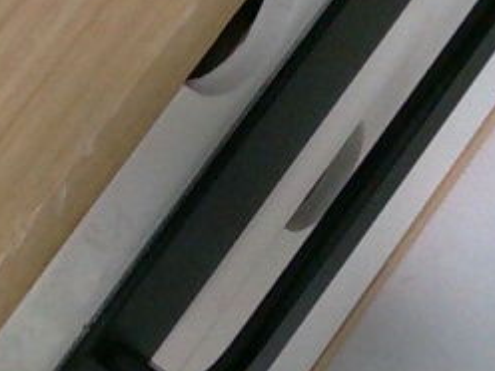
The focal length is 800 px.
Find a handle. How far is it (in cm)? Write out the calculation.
Pixel: (110, 366)
Endpoints: (256, 104), (388, 200)
Size in pixels = sqrt((388 - 256)**2 + (200 - 104)**2) = 163 px
Actual size ~ 3.8 cm
Distance from the camera = focal length * actual size / size in pixels = 800 * 3.8 / 163 = 18.7 cm
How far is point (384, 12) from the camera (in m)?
0.199
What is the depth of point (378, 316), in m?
0.343
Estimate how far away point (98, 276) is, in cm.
17.2
